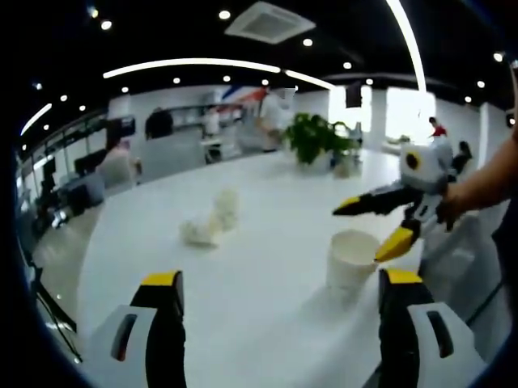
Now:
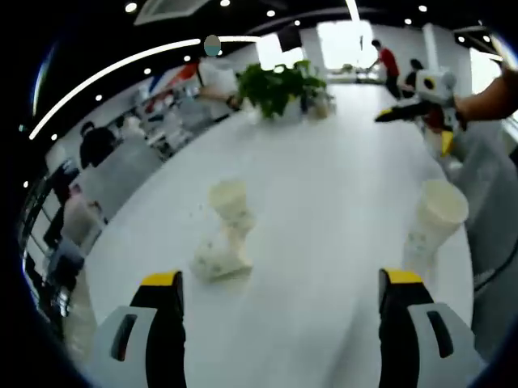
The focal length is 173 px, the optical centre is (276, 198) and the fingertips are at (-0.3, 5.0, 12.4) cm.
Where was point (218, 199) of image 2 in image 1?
[220, 196]
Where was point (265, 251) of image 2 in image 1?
[231, 242]
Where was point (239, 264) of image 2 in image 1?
[209, 238]
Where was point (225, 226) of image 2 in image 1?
[213, 214]
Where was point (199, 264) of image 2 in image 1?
[185, 225]
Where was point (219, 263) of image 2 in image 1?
[197, 229]
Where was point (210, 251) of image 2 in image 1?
[196, 221]
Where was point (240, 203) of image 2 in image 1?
[231, 205]
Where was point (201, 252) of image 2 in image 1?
[191, 220]
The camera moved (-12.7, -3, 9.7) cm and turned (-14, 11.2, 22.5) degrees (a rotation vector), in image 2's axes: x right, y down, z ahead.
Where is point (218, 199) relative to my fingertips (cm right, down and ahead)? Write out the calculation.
In image 1: (220, 196)
Lens distortion: small
With the camera's turn undone = (220, 196) rotated by (14, -11.2, -22.5) degrees = (174, 183)
Disparity in x = 174 - 218 = -44 px
Pixels from centre = 174 - 276 = -102 px
Depth = (focal length × move right - pixels from centre × move ahead) / disparity = (173 × (-12.7) - (-102) × 9.7) / (-44) = (-2197.1 - (-989.4)) / (-44) = -1207.7 / (-44) = 27.4 cm
Right of the camera ≈ -9.4 cm
Down from the camera ≈ 0.1 cm
From the fingertips = (right, down, depth) - fingertips = (-9.4, 0.1, 27.4) - (-0.3, 5.0, 12.4) = (-9.1, -4.9, 15.0) cm
If I closed now, would that point be between the fingertips? no
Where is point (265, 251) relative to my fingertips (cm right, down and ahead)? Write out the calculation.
In image 1: (231, 242)
Lens distortion: small
With the camera's turn undone = (231, 242) rotated by (14, -11.2, -22.5) degrees = (209, 222)
Disparity in x = 209 - 265 = -56 px
Pixels from centre = 209 - 276 = -67 px
Depth = (focal length × move right - pixels from centre × move ahead) / disparity = (173 × (-12.7) - (-67) × 9.7) / (-56) = (-2197.1 - (-649.9)) / (-56) = -1547.2 / (-56) = 27.6 cm
Right of the camera ≈ -1.7 cm
Down from the camera ≈ 8.8 cm
From the fingertips = (right, down, depth) - fingertips = (-1.7, 8.8, 27.6) - (-0.3, 5.0, 12.4) = (-1.4, 3.8, 15.2) cm
If I closed now, would that point be between the fingertips? no
